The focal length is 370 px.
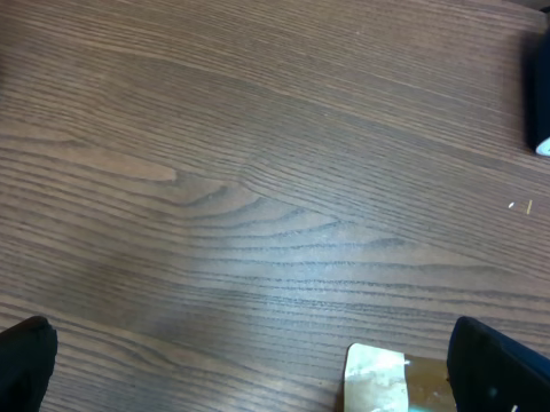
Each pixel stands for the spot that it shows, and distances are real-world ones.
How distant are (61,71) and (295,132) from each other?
0.638 ft

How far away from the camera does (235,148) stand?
0.974 ft

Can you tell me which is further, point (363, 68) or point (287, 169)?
point (363, 68)

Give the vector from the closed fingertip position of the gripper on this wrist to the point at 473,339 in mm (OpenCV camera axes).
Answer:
(52, -5, -11)

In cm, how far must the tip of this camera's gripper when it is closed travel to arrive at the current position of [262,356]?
19.0

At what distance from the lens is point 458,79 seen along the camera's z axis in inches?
13.61

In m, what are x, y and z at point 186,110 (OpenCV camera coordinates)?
(-0.072, -0.077, 0.296)

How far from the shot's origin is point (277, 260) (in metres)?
0.285

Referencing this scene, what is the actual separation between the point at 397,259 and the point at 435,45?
20.1 centimetres

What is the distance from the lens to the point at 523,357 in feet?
0.240

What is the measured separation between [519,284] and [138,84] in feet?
1.147

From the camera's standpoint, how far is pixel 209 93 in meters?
0.302

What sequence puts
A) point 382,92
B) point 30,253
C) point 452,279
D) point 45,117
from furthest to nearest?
1. point 382,92
2. point 452,279
3. point 45,117
4. point 30,253

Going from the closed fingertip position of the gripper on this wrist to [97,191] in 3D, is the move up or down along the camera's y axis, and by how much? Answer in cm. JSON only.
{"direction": "up", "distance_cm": 4.5}

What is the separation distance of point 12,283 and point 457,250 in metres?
0.340

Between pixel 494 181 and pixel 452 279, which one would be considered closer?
pixel 452 279

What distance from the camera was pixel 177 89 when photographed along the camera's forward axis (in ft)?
0.978

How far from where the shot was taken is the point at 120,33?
30.0 centimetres

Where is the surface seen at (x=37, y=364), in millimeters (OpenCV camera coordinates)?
(-56, 37, 82)

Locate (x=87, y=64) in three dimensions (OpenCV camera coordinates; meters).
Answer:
(-0.152, -0.115, 0.289)

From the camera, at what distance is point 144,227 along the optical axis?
0.893ft

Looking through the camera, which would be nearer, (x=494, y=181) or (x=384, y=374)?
(x=384, y=374)

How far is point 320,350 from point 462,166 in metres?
0.195

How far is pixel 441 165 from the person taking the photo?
32.5 cm

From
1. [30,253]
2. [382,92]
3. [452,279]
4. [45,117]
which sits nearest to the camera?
[30,253]

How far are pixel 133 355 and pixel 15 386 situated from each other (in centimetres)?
19.5

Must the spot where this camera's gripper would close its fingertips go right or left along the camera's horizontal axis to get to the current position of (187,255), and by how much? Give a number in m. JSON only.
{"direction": "left", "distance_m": 0.057}
